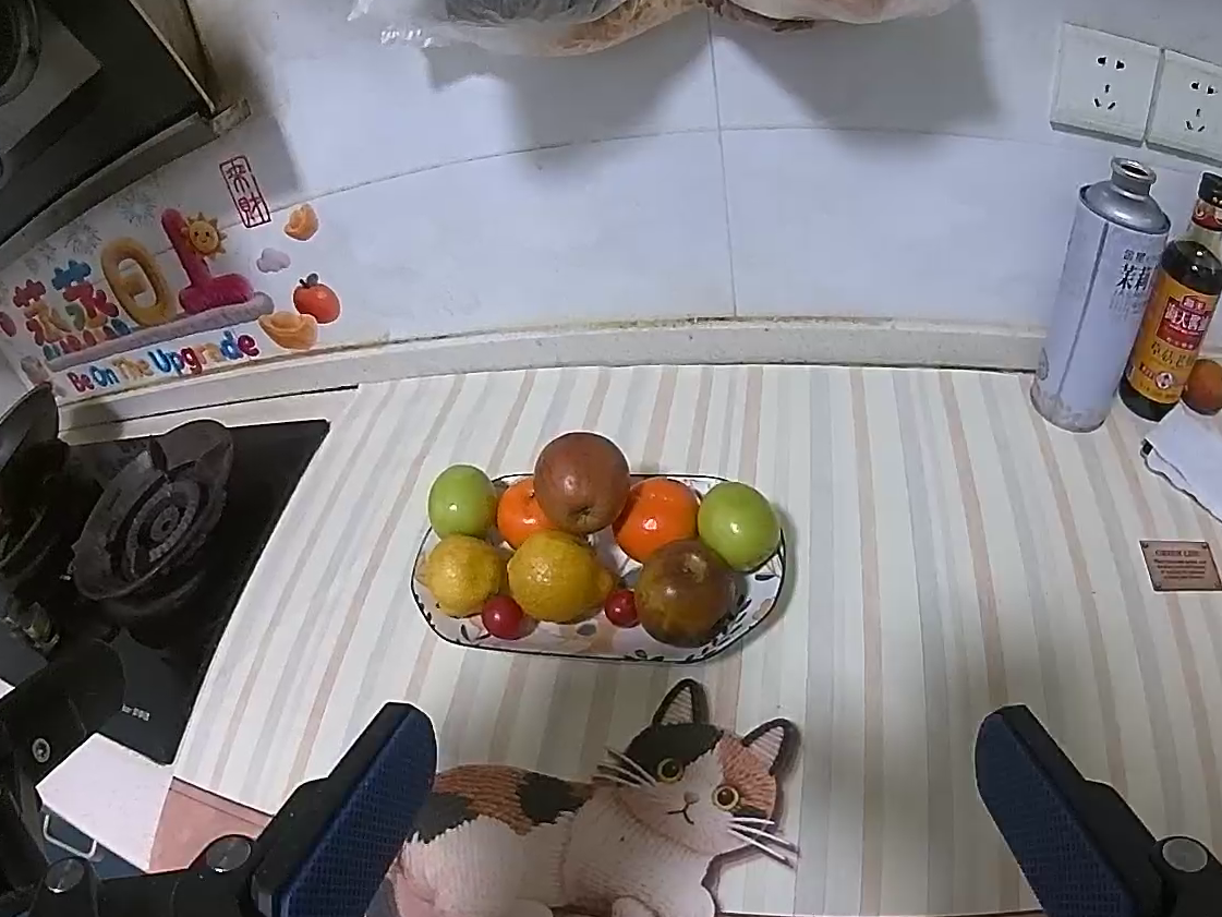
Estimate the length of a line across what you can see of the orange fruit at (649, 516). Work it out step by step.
Real size ≈ 6.2 cm
Edges: (615, 536), (693, 493)
Size in pixels = √((693 - 615)² + (536 - 493)²) = 89 px
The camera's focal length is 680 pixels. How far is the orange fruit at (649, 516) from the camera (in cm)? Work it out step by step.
Depth = focal length × real size / size in pixels = 680 × 6.2 / 89 = 47.4 cm
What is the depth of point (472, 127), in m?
0.47
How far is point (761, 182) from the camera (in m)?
0.50
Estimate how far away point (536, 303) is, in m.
0.62
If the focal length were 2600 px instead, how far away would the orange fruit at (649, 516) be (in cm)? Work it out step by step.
Depth = focal length × real size / size in pixels = 2600 × 6.2 / 89 = 181.1 cm
